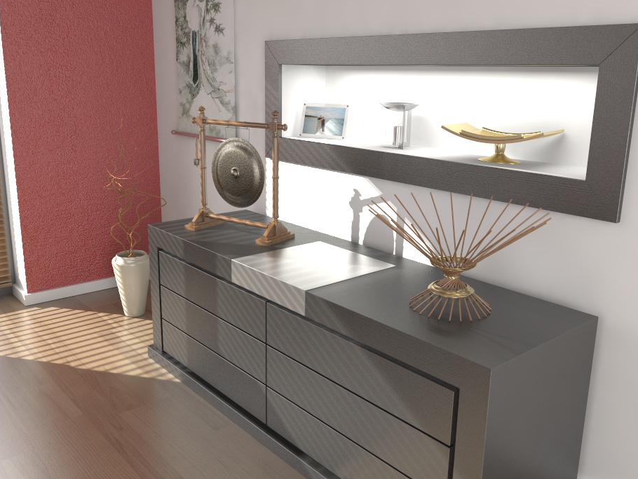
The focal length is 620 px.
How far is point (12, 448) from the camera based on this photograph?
6.87 ft

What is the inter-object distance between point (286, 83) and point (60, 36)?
133 centimetres

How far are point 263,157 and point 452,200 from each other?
1081 millimetres

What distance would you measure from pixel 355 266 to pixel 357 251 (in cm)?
19

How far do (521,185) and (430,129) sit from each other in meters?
0.65

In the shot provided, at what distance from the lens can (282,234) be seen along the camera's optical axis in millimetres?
2410

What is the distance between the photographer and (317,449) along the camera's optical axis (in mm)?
1932

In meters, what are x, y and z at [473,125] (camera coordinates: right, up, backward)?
(0.57, 0.42, -2.27)

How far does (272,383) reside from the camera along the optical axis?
2.07 metres

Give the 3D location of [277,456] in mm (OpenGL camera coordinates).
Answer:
(-138, -719, -2078)

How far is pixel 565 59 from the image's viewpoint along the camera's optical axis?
5.56ft

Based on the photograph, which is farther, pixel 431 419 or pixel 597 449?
pixel 597 449

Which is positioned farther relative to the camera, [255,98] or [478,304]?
[255,98]

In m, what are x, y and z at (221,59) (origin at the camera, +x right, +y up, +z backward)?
(-0.47, 0.87, -2.98)

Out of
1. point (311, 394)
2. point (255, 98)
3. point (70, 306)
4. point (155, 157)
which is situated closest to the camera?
point (311, 394)

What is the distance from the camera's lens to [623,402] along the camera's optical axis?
68.7 inches

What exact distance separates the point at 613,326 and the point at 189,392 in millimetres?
1567

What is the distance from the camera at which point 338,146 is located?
2445 mm

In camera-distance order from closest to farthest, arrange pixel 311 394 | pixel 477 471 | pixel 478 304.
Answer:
pixel 477 471 < pixel 478 304 < pixel 311 394

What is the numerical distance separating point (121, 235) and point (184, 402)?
5.00 ft

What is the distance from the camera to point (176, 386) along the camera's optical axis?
99.1 inches

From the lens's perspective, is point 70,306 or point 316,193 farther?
point 70,306

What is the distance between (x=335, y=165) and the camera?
2473 mm
